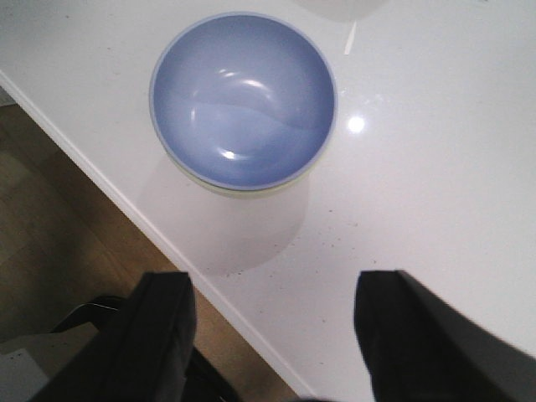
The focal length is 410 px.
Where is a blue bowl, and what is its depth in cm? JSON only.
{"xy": [243, 91], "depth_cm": 35.5}
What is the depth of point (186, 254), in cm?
33.3
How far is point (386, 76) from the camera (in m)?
0.40
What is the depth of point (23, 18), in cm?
41.9
